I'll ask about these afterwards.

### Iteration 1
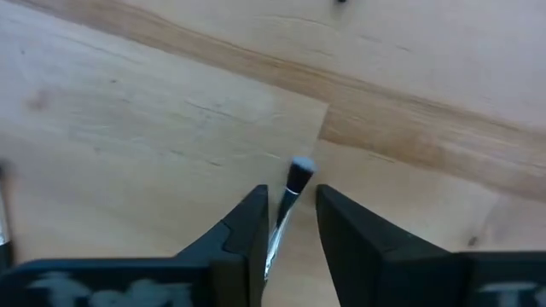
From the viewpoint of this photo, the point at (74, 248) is 4.8 in away.

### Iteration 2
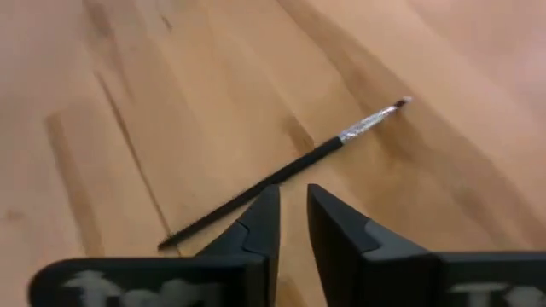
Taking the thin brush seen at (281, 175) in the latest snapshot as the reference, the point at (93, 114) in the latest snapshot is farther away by 1.3 in.

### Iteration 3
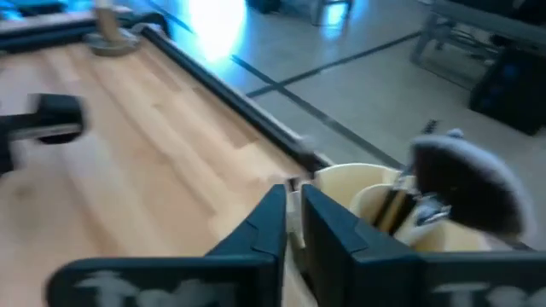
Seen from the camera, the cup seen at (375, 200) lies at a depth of 8.0 in.
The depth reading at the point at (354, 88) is 87.5 in.
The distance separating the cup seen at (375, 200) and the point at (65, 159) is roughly 14.3 in.
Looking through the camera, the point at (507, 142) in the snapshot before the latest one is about 4.9 in away.
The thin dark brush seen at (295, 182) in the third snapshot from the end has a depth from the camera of 4.2 in.
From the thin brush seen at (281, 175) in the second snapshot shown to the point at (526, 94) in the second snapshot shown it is 4.8 in.
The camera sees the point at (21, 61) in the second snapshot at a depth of 7.6 in.
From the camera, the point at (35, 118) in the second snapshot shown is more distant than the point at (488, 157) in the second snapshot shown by 2.1 in.
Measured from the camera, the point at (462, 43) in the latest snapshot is 96.7 in away.
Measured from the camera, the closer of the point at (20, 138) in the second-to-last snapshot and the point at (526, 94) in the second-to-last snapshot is the point at (526, 94) in the second-to-last snapshot.
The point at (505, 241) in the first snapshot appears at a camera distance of 4.3 in.
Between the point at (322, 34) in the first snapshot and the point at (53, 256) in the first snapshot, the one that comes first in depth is the point at (322, 34) in the first snapshot.
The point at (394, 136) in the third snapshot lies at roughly 71.7 in from the camera.
